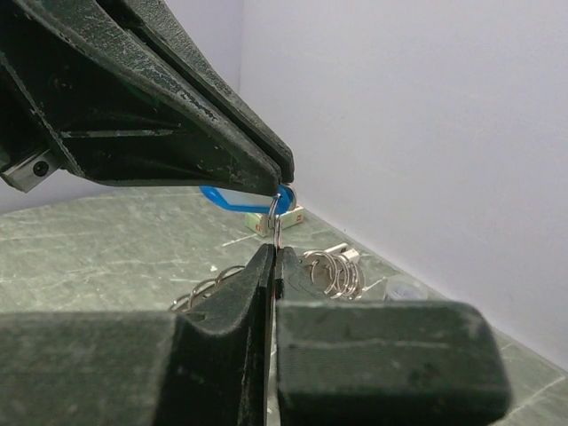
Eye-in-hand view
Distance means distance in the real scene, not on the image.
Distance (pixel (334, 381), pixel (215, 161)): 10.6 cm
pixel (522, 307) farther than pixel (39, 19) by: 43.7 cm
pixel (215, 161) range from camera: 12.5 cm
pixel (172, 307) z-depth: 48.0 cm
farther from lens, pixel (6, 197) or pixel (334, 381): pixel (6, 197)
